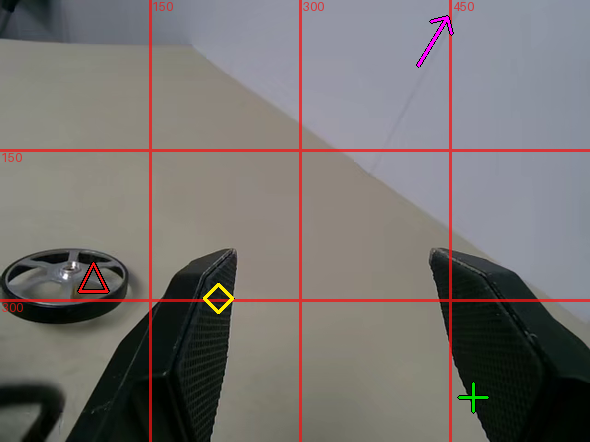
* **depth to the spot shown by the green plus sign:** 8 cm
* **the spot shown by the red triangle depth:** 29 cm
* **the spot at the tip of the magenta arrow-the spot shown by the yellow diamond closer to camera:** The spot shown by the yellow diamond
